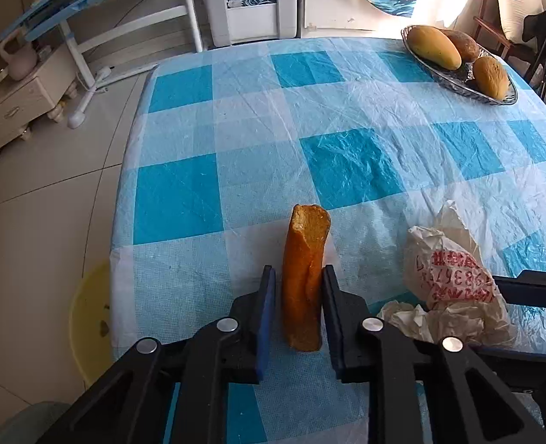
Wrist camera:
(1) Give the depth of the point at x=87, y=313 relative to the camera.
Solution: It's roughly 12.8 inches from the lens.
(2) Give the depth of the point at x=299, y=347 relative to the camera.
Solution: It's roughly 4.3 inches from the lens.
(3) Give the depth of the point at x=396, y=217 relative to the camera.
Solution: It's roughly 5.6 inches from the lens.
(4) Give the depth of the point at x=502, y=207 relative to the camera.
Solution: It's roughly 5.5 inches from the lens.
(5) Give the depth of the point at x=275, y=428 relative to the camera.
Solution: It's roughly 3.8 inches from the lens.
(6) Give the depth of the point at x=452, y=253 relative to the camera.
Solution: It's roughly 3.9 inches from the lens.
